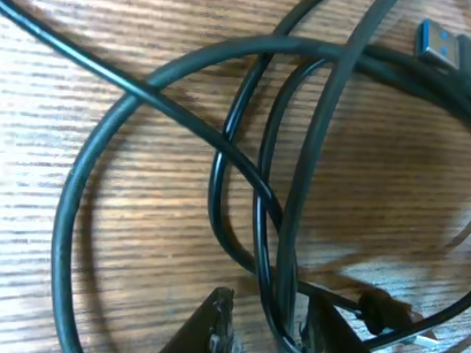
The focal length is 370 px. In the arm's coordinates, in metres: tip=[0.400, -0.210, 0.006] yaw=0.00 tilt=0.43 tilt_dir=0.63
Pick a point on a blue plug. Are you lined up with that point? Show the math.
Blue plug: at (445, 44)
Where the gripper would land: (256, 287)
Error right in the picture ≈ 0.055 m
Error up in the picture ≈ 0.069 m
Picture right, in the arm's axes = (cos(yaw), sin(yaw)) = (cos(0.00), sin(0.00)) = (1.000, 0.000)
Picture up, in the arm's axes = (-sin(yaw), cos(yaw)) = (0.000, 1.000)
Move = error right * picture right + error up * picture up = 0.055 * (1.000, 0.000) + 0.069 * (0.000, 1.000) = (0.055, 0.069) m
Goal = tip + move = (0.400, -0.210) + (0.055, 0.069) = (0.455, -0.141) m
Length of the move = sqrt(0.055^2 + 0.069^2) = 0.088 m
Lined up (within 0.02 m)? 0.088 >= 0.02, so no
